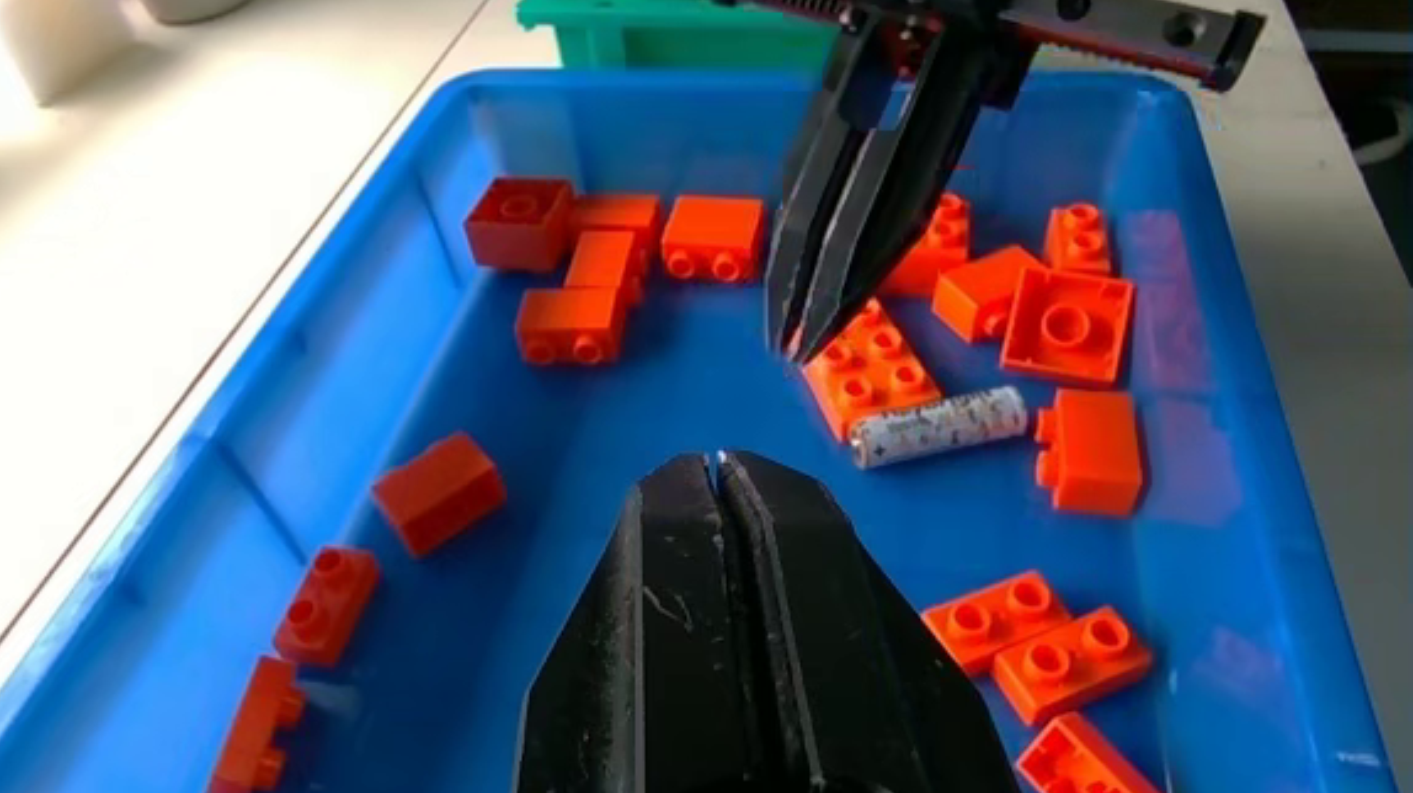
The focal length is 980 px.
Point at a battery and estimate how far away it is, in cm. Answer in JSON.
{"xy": [936, 427], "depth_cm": 24.7}
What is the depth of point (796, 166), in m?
0.21
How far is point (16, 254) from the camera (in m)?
0.40
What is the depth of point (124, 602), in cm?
19.2
